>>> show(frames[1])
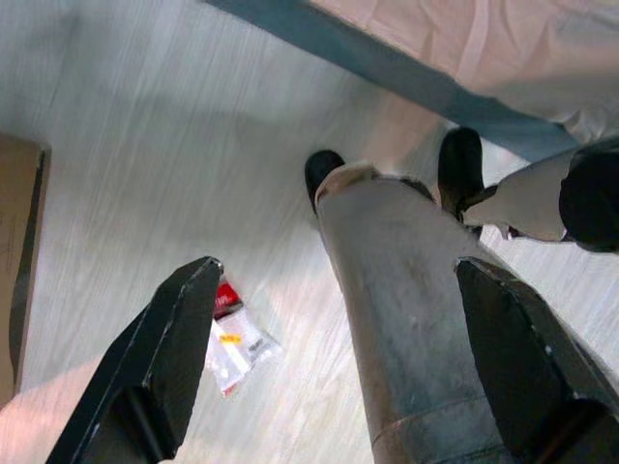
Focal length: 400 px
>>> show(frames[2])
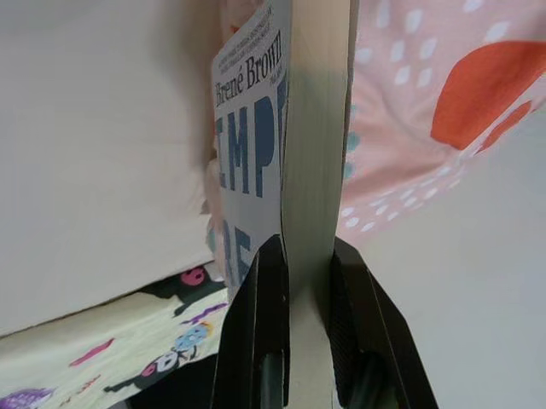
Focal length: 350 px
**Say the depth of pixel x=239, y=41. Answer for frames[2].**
about 14.6cm

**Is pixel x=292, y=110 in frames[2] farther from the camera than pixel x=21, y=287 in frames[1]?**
no

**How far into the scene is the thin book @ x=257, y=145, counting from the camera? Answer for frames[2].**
about 13.6cm

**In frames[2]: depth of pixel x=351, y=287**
about 7.8cm

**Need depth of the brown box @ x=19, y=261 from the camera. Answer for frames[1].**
about 57.5cm

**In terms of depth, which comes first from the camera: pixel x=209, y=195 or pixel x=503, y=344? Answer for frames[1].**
pixel x=503, y=344

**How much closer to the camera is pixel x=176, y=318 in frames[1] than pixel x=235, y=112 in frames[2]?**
7.9cm

